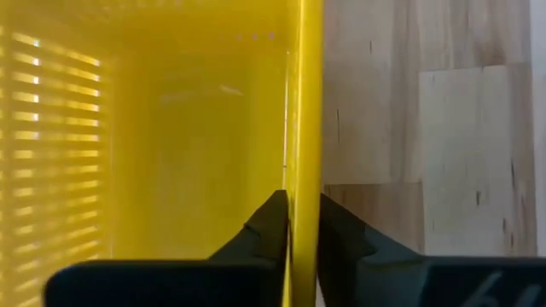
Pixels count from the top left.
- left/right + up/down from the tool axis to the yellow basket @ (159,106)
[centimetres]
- 6.9 centimeters to the left; 3.1 centimeters up.
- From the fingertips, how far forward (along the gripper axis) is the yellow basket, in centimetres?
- 4.4 centimeters.
